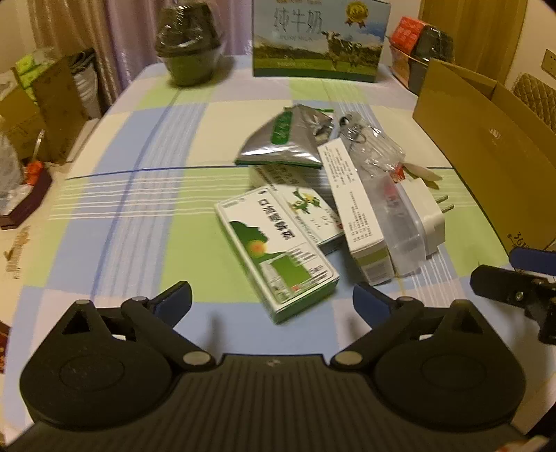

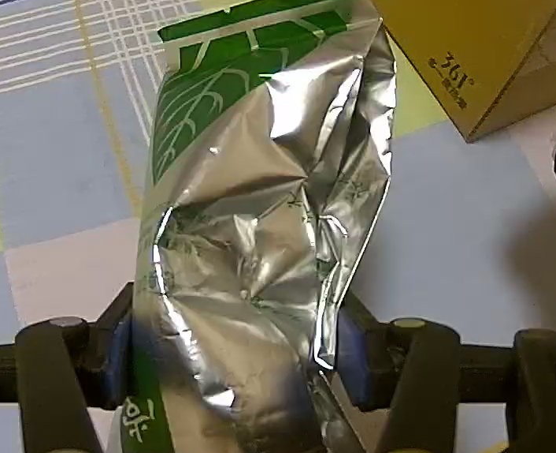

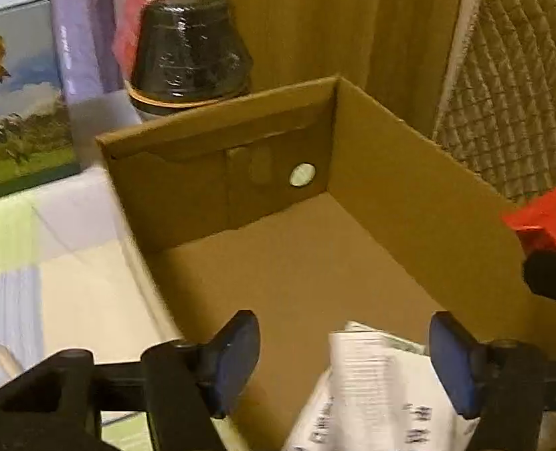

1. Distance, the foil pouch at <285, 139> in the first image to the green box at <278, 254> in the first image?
0.120 m
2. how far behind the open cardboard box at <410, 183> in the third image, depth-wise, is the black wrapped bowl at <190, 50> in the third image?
0.057 m
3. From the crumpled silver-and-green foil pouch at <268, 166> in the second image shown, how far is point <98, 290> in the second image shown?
0.163 m
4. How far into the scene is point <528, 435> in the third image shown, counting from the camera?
0.064 m
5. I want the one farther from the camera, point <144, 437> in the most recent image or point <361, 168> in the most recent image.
Point <361, 168> in the most recent image
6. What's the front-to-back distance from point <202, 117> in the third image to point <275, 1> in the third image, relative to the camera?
0.298 m
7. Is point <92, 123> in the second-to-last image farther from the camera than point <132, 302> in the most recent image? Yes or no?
No
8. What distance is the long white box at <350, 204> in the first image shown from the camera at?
0.183 m
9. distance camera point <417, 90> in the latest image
0.918 m
